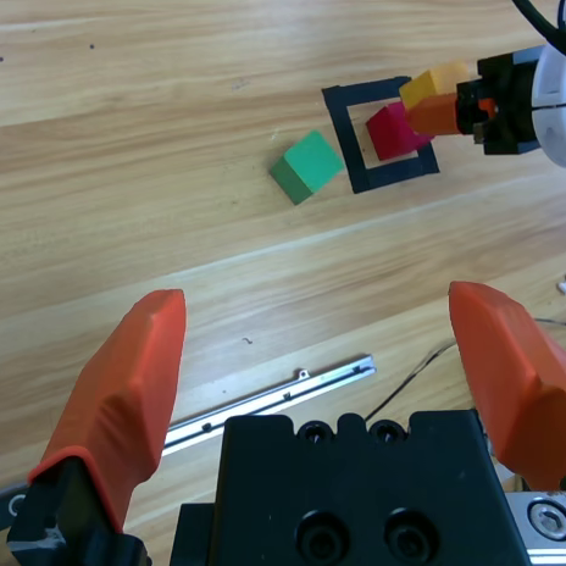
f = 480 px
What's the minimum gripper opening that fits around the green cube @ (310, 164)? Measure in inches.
Somewhere near 2.1 inches.
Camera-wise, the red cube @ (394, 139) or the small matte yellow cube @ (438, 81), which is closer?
The small matte yellow cube, it seems.
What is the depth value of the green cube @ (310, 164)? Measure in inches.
Roughly 15.3 inches.
